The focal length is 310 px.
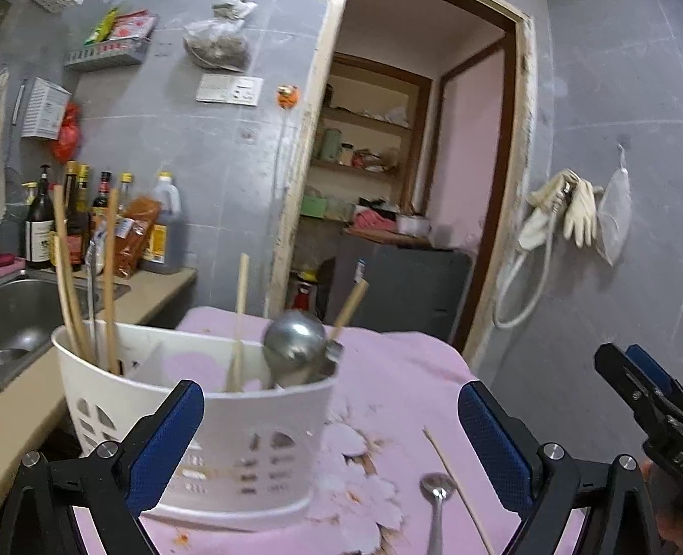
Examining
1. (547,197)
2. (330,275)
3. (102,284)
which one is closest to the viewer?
(102,284)

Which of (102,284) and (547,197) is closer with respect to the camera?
(102,284)

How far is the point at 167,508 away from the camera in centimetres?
14.2

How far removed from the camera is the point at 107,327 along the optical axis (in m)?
0.167

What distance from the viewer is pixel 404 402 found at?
38.1cm

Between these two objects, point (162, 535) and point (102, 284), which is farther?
point (102, 284)

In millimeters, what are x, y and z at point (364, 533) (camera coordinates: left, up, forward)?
(-20, -193, 178)

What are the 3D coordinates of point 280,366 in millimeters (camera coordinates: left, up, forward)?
(39, -57, 195)

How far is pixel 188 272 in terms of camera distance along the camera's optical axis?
73.9cm

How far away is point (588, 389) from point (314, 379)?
0.865m

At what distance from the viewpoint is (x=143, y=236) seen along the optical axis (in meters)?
0.627

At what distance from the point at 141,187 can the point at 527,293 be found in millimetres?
1264

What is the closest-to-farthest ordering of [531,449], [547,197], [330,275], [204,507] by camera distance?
1. [531,449]
2. [204,507]
3. [547,197]
4. [330,275]

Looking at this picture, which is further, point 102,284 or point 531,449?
point 102,284

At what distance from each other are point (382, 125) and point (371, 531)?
228.2 cm

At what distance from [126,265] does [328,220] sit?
5.139 ft

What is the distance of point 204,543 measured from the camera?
5.49 inches

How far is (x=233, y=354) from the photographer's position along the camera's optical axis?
20.2 cm

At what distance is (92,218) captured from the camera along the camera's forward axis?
63.0 centimetres

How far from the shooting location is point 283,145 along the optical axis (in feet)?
2.504

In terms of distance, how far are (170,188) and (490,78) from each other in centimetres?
158.8

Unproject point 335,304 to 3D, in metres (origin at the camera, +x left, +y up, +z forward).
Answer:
(0.030, -0.140, 1.629)

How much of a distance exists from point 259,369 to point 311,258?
6.559 feet
